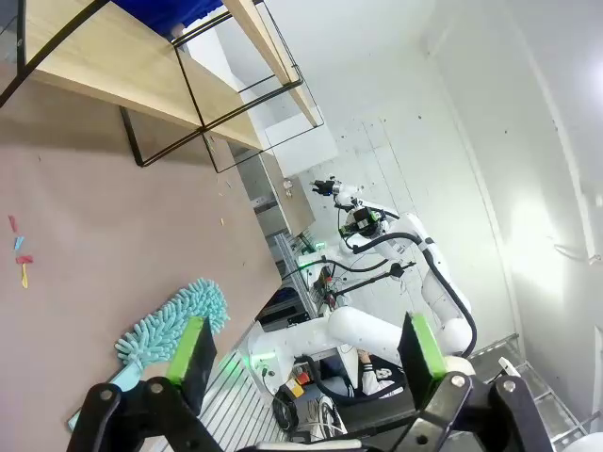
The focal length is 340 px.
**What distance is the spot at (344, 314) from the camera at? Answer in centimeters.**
102.1cm

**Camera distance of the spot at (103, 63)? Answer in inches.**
12.9in

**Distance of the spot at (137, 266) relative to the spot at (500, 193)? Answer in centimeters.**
342.3cm

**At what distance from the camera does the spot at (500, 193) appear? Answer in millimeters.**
3044mm

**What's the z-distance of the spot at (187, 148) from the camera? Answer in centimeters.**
87.1cm

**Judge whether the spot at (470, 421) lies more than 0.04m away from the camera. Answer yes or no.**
yes

